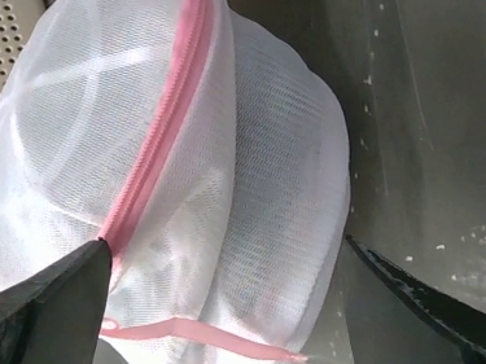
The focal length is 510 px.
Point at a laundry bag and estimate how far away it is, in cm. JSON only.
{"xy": [169, 145], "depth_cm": 14.2}
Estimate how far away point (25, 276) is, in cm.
17.5
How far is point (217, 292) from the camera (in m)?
0.165
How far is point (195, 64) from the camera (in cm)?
14.4
